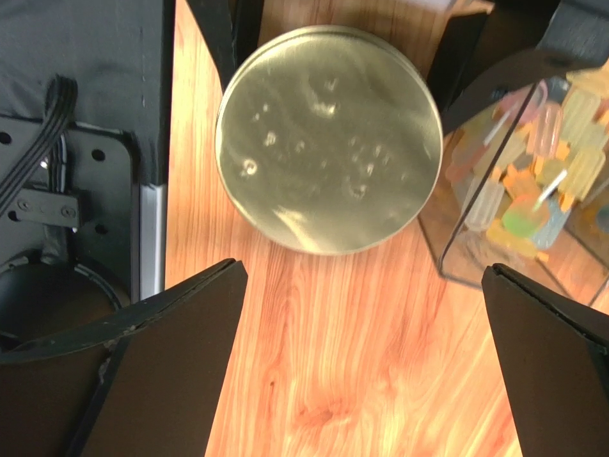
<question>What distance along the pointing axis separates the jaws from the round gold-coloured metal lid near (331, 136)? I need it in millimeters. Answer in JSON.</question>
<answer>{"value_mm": 35}</answer>
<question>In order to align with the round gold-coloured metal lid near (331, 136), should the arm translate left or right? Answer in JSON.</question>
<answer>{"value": "left"}</answer>
